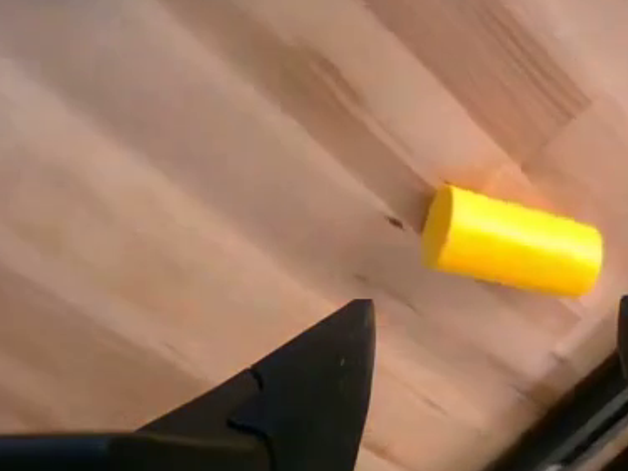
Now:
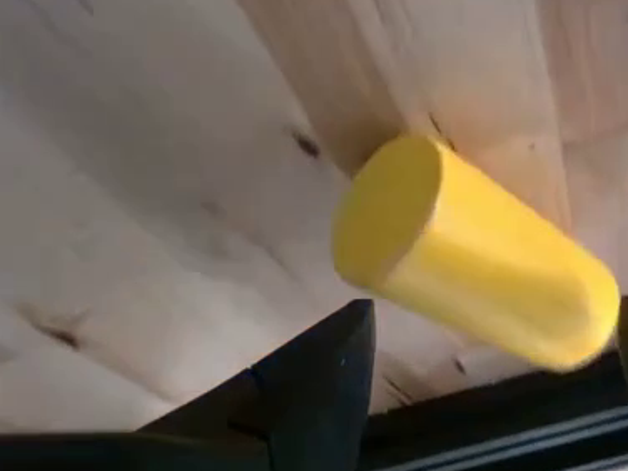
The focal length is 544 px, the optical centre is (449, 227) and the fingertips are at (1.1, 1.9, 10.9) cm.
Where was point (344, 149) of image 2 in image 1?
[413, 217]
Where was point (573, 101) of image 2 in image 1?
[508, 142]
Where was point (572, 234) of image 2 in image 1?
[561, 216]
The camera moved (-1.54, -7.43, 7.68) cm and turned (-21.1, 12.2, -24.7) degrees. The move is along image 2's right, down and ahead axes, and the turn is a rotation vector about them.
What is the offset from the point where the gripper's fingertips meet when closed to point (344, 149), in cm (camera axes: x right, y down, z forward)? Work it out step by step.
Match in image 1: (413, 217)
Lens distortion: small
With the camera's turn undone = (413, 217) rotated by (21.1, -12.2, 24.7) degrees = (343, -37)
Parallax in y = -37 − 149 = -186 px
Pixels from centre = -37 − 227 = -264 px
Depth = (focal length × move down − pixels from centre × move ahead) ÷ parallax = (544 × (-7.43) − (-264) × 7.68) ÷ (-186) = (-4041.92 − (-2027.52)) ÷ (-186) = -2014.4 ÷ (-186) = 10.8 cm
Right of the camera = (x − centre x) × depth ÷ focal length = (344 − 449) × 10.8 ÷ 544 = -2.1 cm
Down from the camera = (y − centre y) × depth ÷ focal length = (149 − 227) × 10.8 ÷ 544 = -1.5 cm
Offset = (right, down, depth) − fingertips = (-2.1, -1.5, 10.8) − (1.1, 1.9, 10.9) = (-3.2, -3.4, -0.1) cm
Would the fingertips close on that exact spot? no
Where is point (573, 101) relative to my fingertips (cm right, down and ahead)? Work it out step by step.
Match in image 1: (508, 142)
Lens distortion: small
With the camera's turn undone = (508, 142) rotated by (21.1, -12.2, 24.7) degrees = (475, -66)
Parallax in y = -66 − 101 = -167 px
Pixels from centre = -66 − 227 = -293 px
Depth = (focal length × move down − pixels from centre × move ahead) ÷ parallax = (544 × (-7.43) − (-293) × 7.68) ÷ (-167) = (-4041.92 − (-2250.24)) ÷ (-167) = -1791.68 ÷ (-167) = 10.7 cm
Right of the camera = (x − centre x) × depth ÷ focal length = (573 − 449) × 10.7 ÷ 544 = 2.4 cm
Down from the camera = (y − centre y) × depth ÷ focal length = (101 − 227) × 10.7 ÷ 544 = -2.5 cm
Offset = (right, down, depth) − fingertips = (2.4, -2.5, 10.7) − (1.1, 1.9, 10.9) = (1.3, -4.4, -0.2) cm
Would the fingertips close on that exact spot? no
